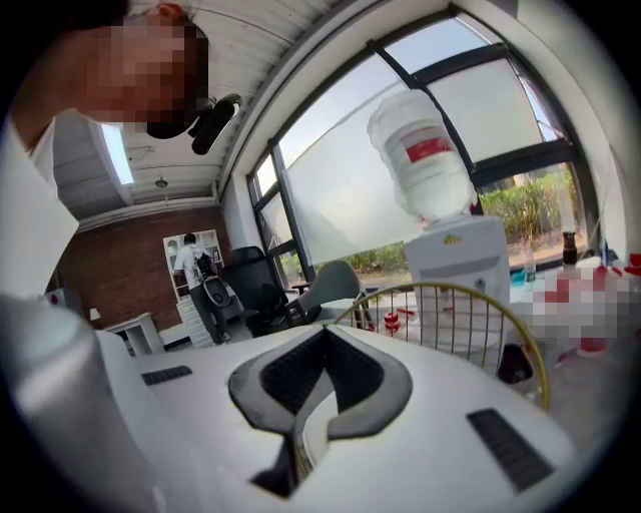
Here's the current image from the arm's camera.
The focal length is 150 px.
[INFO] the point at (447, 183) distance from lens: 33.7 cm
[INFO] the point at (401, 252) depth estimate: 109.4 cm
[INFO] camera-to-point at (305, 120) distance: 133.5 cm
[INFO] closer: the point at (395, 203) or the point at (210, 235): the point at (395, 203)
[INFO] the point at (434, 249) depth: 35.7 cm
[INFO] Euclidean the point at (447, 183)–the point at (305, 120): 169.8 cm
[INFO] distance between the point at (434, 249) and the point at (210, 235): 330.4 cm
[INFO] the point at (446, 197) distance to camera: 35.6 cm
